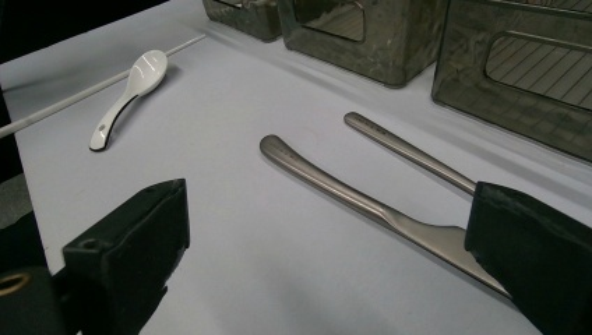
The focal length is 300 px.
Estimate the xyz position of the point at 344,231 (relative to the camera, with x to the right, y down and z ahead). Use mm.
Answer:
(27, 35, 168)

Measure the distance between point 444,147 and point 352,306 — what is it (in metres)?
0.12

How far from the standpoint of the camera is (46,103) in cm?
33.9

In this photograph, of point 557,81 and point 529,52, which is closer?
point 557,81

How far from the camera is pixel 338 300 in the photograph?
14.3 cm

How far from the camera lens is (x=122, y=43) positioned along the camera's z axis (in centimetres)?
42.7

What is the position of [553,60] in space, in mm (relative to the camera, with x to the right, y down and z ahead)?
(201, -83, 234)

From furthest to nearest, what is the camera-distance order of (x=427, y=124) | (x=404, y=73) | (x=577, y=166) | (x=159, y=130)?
(x=159, y=130), (x=404, y=73), (x=427, y=124), (x=577, y=166)

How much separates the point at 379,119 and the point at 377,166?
1.90 inches

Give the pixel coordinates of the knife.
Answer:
[328,177]

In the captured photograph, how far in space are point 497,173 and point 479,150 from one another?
0.02 meters

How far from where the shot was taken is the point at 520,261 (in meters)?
0.07

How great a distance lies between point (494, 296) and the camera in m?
0.13

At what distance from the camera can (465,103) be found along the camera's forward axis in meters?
0.21

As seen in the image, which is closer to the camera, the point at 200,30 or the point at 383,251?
the point at 383,251

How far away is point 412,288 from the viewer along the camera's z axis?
14.1 centimetres

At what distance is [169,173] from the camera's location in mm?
225

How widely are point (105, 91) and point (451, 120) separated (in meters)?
0.35
